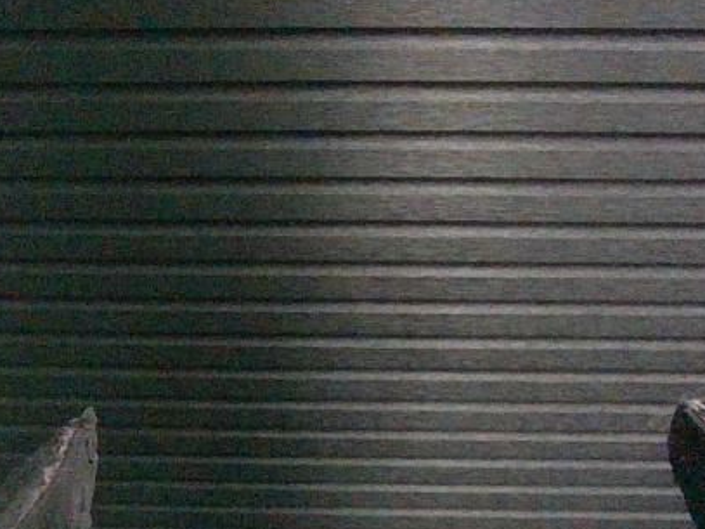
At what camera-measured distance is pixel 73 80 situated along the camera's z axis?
0.304 meters

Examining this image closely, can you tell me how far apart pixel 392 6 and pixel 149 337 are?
0.212m

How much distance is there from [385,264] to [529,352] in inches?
3.96

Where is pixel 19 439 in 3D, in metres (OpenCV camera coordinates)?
(-0.203, 0.107, 0.410)

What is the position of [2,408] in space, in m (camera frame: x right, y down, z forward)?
(-0.207, 0.085, 0.397)

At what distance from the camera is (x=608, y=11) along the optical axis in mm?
299

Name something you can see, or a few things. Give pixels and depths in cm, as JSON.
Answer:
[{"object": "panel", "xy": [297, 195], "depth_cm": 33.7}]

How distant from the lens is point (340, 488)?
0.446 metres

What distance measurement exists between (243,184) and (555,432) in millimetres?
242

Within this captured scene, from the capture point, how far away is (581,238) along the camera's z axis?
357 mm

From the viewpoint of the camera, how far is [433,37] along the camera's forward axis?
302 mm

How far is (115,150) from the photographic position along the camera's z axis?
31.8 centimetres

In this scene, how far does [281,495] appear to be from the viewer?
44.6 cm

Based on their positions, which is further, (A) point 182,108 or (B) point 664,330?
(B) point 664,330

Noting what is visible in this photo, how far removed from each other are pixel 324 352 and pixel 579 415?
6.23 inches

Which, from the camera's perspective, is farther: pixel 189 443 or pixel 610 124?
pixel 189 443

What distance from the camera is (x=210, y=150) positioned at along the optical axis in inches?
12.62
